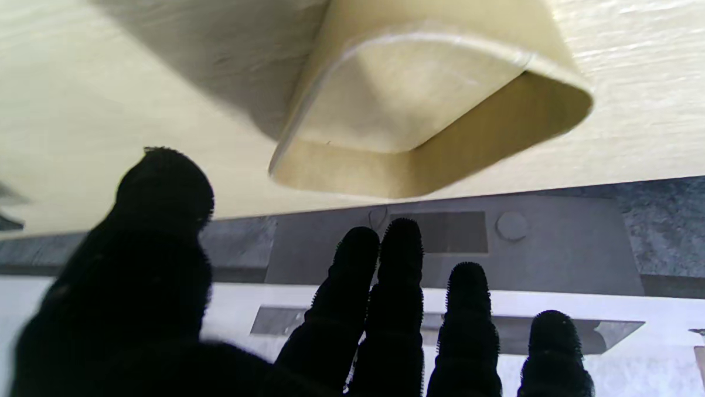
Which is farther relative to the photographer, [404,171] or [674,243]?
[674,243]

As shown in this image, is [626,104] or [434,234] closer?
[626,104]

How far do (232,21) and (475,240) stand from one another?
1.116ft

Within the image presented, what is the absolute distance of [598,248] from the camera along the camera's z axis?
35.8 cm

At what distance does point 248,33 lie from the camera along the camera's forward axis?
152mm

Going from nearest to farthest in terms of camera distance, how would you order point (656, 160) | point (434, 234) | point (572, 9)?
1. point (572, 9)
2. point (656, 160)
3. point (434, 234)

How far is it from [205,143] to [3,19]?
0.123 m

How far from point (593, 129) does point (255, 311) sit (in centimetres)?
40.4

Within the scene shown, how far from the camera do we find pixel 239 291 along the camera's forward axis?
1.408 ft

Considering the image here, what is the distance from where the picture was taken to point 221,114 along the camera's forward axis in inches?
8.36

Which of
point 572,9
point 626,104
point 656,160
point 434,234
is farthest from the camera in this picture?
point 434,234

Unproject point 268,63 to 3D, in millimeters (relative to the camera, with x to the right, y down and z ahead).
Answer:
(-44, -71, 170)

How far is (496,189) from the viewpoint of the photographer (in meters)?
0.358

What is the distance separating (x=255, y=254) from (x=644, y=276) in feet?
1.529

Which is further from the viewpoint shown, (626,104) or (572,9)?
(626,104)

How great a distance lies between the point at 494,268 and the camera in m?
0.371

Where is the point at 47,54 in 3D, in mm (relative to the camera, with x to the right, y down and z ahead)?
(-149, -70, 155)

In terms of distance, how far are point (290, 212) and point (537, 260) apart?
12.30 inches

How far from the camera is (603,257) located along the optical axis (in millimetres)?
355

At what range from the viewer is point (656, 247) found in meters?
0.349

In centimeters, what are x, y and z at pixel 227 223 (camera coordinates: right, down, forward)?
(-18.3, 3.7, 47.1)

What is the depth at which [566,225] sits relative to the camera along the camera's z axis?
1.221 ft

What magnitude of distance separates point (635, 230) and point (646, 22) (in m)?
0.317
